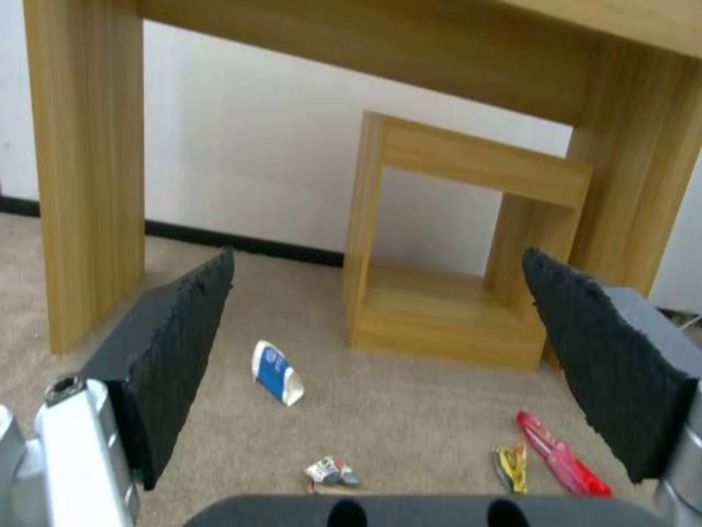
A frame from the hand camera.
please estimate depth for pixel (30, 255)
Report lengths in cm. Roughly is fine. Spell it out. one hundred four centimetres
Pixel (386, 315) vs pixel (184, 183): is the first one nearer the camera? yes
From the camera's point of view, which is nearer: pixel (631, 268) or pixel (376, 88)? pixel (631, 268)
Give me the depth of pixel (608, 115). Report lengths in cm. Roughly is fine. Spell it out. ninety-six centimetres
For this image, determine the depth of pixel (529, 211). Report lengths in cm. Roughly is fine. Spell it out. one hundred eleven centimetres
